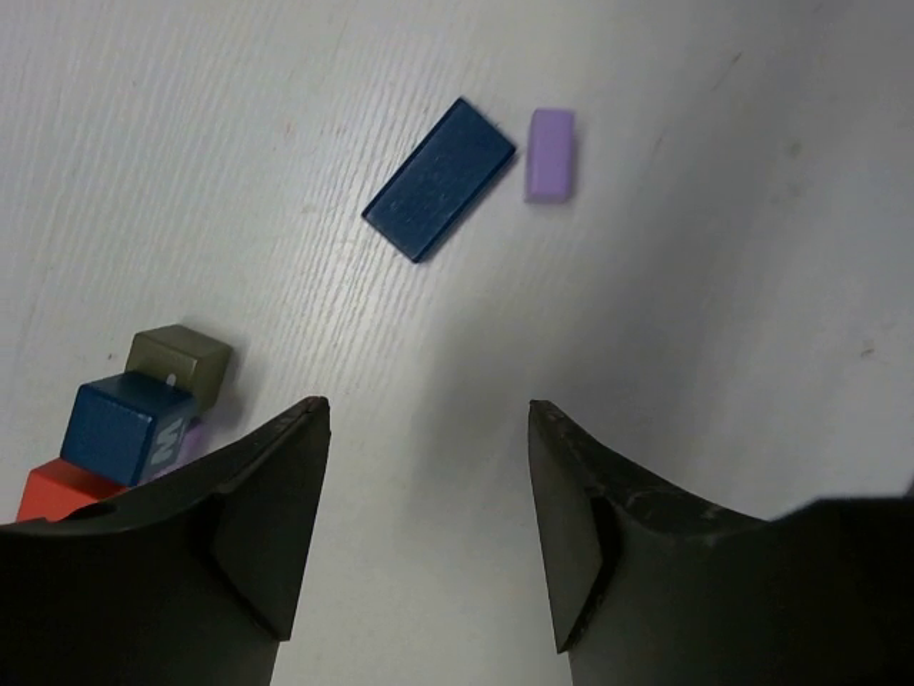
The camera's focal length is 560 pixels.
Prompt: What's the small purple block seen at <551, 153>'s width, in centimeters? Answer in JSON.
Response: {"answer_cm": 1.7}

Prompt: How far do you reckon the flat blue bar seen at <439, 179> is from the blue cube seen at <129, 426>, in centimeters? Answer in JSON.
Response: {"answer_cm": 14.3}

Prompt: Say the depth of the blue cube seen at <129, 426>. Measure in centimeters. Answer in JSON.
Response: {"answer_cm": 19.1}

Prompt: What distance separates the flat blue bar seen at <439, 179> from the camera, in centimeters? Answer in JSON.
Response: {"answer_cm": 21.7}

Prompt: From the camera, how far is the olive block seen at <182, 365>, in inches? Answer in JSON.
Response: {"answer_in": 8.6}

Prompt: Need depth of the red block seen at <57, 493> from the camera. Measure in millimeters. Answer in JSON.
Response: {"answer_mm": 198}

